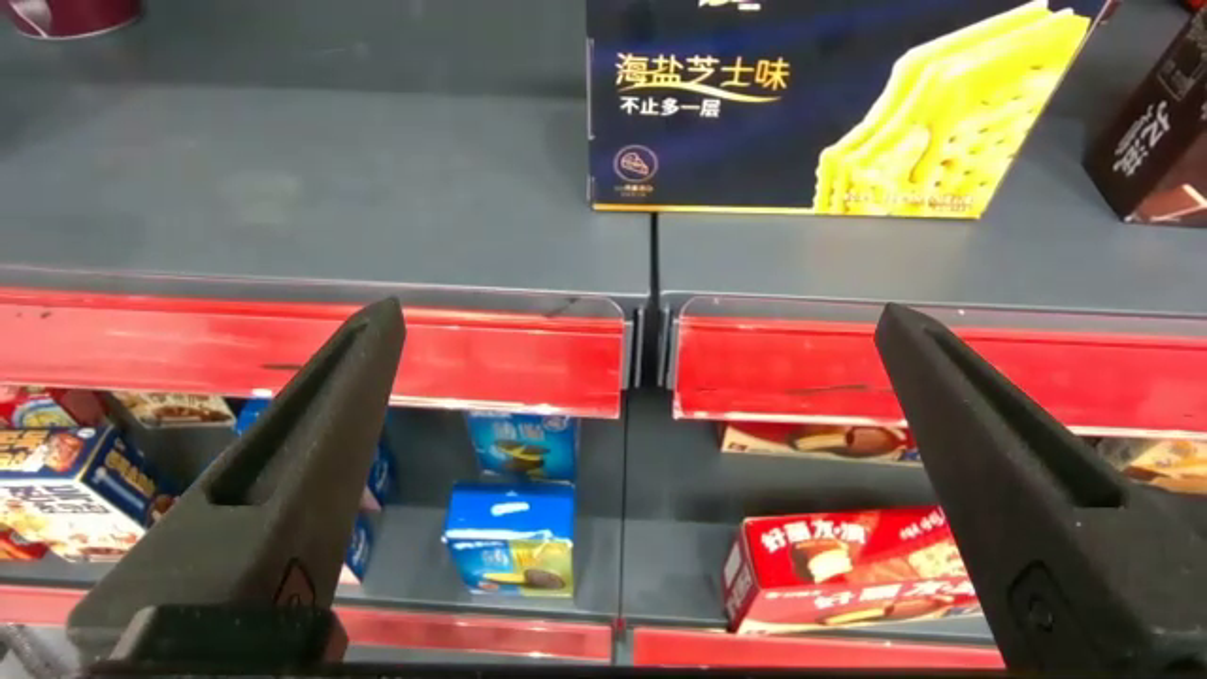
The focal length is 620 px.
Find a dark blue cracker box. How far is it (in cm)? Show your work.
Position in the image: (819, 104)
Edge pixels: (589, 109), (1043, 109)
Apparent span = 1043 - 589 = 454 px
True span ≈ 16.5 cm
Distance from the camera = focal length · true span / apparent span = 620 · 16.5 / 454 = 22.5 cm
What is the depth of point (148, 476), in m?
0.509
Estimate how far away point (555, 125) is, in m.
0.303
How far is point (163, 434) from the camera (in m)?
0.616
